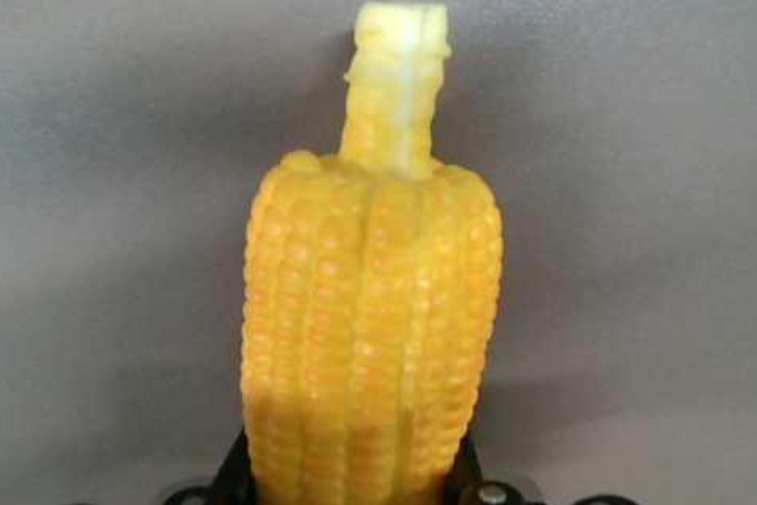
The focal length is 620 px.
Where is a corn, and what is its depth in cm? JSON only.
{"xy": [371, 271], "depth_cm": 10.4}
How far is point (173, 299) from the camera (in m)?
0.153
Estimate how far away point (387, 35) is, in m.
0.110
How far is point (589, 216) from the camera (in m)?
0.145
